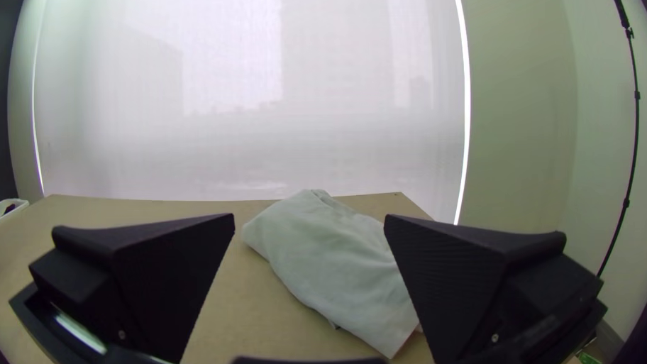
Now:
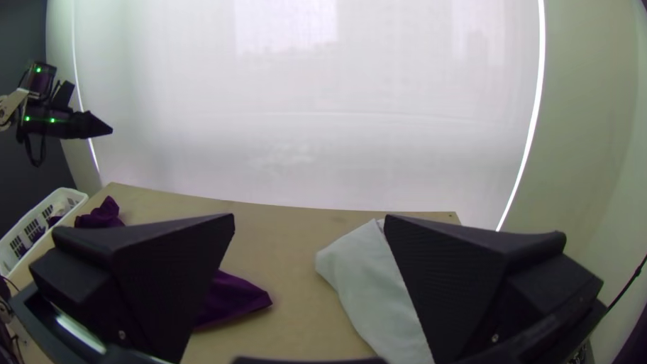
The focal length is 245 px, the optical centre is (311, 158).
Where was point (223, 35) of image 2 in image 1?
[167, 41]
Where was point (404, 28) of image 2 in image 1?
[327, 24]
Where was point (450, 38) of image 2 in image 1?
[372, 30]
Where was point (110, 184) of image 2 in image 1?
[51, 195]
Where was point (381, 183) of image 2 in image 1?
[318, 178]
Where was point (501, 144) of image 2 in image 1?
[439, 125]
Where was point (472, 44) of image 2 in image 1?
[393, 33]
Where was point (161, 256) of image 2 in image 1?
on the gripper
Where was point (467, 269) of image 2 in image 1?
on the gripper
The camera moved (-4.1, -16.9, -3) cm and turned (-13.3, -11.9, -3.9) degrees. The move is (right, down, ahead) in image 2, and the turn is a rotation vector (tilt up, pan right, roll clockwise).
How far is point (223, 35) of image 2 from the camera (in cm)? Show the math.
Same point in image 1: (167, 41)
Lens distortion: too large to triangulate
Depth by eye ~ 58.2 cm
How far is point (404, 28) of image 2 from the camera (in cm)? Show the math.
Same point in image 1: (327, 24)
Lens distortion: too large to triangulate
Depth by eye ~ 50.6 cm
